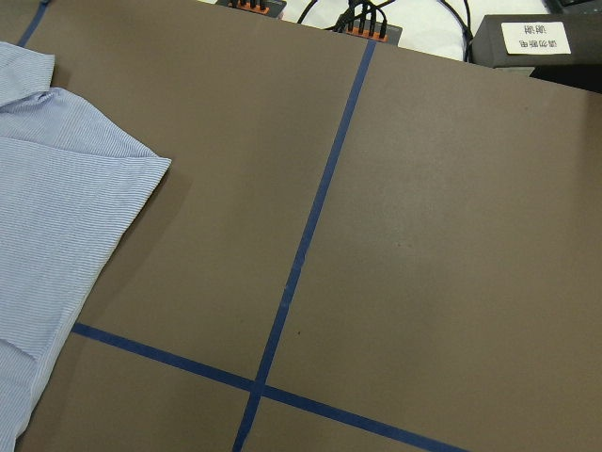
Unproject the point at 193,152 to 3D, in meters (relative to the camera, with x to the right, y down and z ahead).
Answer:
(-0.117, -0.078, 0.468)

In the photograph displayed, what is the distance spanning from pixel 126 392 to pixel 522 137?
0.470 metres

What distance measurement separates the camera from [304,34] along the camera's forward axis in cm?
51.3

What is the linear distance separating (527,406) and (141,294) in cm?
36.7

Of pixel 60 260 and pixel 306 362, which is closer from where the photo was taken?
pixel 306 362

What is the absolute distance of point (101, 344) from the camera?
1.331ft

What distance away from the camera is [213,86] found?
49.3cm

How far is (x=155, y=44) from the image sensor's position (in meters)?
0.512

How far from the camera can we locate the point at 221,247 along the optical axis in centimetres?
43.3

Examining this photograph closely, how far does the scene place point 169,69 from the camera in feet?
1.644

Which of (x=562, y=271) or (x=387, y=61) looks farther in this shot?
(x=387, y=61)

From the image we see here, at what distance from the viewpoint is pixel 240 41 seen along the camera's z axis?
511 millimetres

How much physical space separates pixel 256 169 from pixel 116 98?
0.607 ft

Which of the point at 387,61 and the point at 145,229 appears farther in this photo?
the point at 387,61

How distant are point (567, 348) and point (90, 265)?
0.456m

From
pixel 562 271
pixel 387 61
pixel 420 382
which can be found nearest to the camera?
pixel 420 382

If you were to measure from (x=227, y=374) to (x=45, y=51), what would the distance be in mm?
432

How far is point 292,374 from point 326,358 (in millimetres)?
35

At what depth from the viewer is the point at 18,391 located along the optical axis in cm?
39.1

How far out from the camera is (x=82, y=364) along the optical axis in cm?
40.0

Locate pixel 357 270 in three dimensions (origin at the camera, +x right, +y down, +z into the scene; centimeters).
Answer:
(5.4, 4.5, 42.4)

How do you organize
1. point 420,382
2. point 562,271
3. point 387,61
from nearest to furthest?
point 420,382 < point 562,271 < point 387,61

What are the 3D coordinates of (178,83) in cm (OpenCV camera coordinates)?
(-14.1, -16.1, 49.5)
